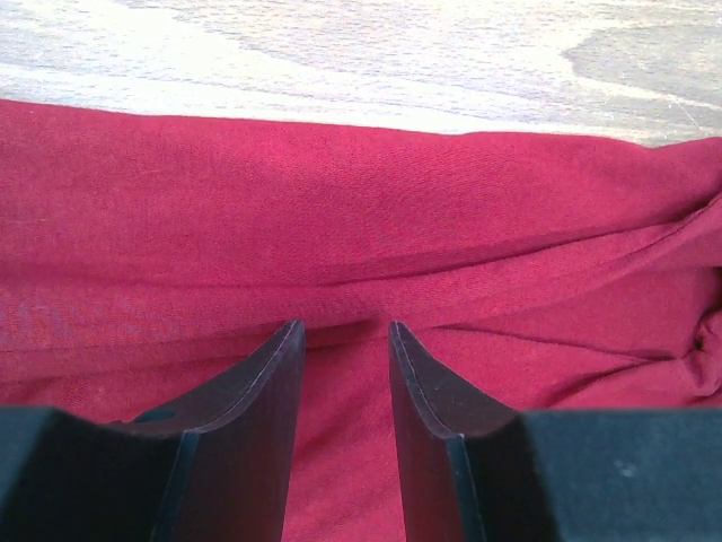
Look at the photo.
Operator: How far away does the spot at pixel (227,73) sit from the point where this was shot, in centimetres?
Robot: It's about 15.9 centimetres away.
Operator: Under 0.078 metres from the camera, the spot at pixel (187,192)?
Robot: nope
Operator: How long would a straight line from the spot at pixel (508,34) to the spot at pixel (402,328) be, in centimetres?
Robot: I'd say 14.0 centimetres.
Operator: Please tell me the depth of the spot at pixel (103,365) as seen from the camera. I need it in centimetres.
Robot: The spot at pixel (103,365) sits about 14.8 centimetres away.
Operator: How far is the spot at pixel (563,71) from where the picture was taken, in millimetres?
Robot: Estimated at 196 millimetres.
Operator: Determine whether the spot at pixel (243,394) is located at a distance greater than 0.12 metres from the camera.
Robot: nope
